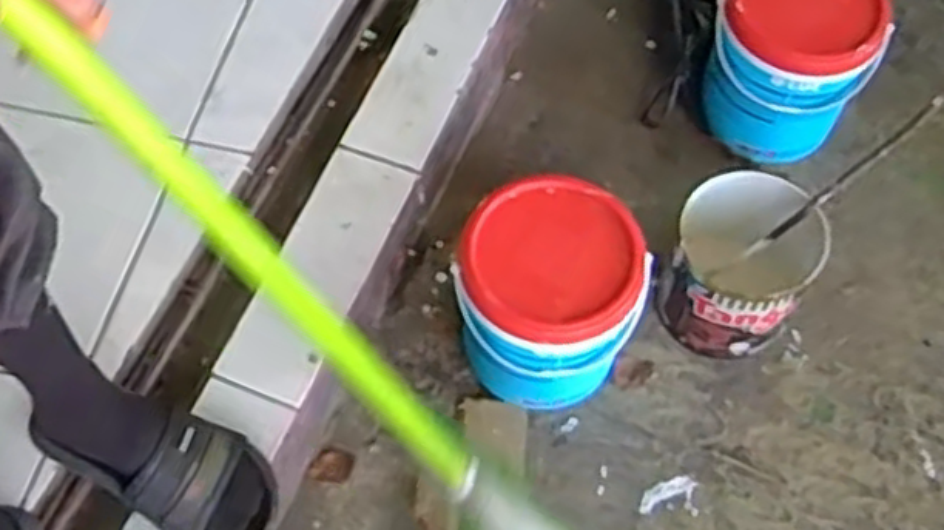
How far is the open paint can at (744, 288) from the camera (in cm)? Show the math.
Endpoints: (774, 174), (715, 357)
Physical size ≈ 20.8 cm
Size in pixels = √((774 - 715)² + (357 - 174)²) = 192 px
Focal length ≈ 1010 px
Depth = focal length · physical size / size in pixels = 1010 · 20.8 / 192 = 109.4 cm
